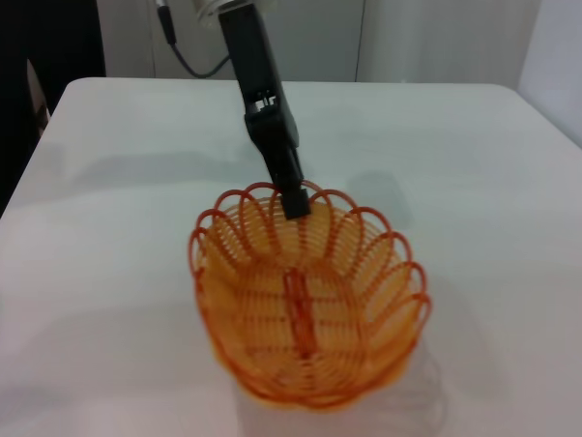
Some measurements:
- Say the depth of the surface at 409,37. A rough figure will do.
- Close to 149 cm.
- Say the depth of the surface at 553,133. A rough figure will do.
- Close to 73 cm.
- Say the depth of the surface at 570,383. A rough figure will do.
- Close to 40 cm.
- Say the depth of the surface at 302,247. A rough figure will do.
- Close to 44 cm.
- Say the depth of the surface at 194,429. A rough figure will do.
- Close to 35 cm.
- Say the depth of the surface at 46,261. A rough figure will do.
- Close to 46 cm.
